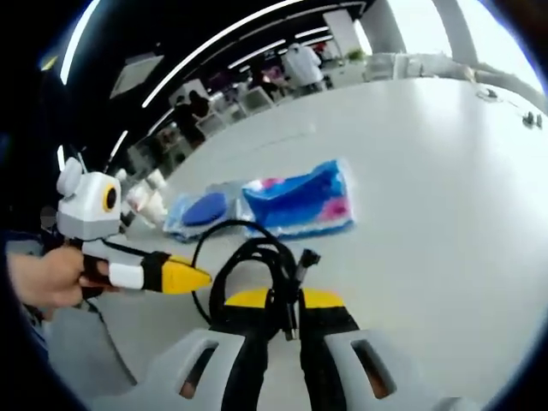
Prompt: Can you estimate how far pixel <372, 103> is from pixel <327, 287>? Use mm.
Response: about 517 mm

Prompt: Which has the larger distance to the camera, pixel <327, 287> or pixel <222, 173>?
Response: pixel <222, 173>

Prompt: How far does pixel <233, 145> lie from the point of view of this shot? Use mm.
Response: about 604 mm

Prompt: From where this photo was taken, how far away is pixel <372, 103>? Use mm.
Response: about 417 mm

